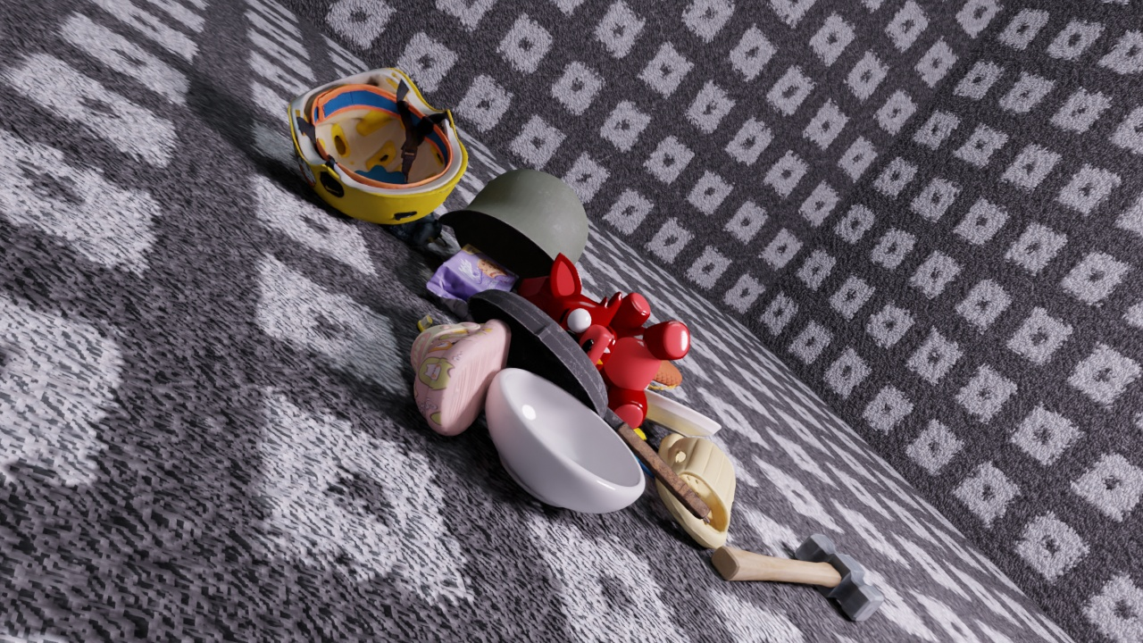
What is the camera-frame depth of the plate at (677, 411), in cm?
116.5
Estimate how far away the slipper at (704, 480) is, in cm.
101.9
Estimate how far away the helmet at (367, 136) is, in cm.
110.6
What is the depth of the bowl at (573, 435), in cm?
78.2
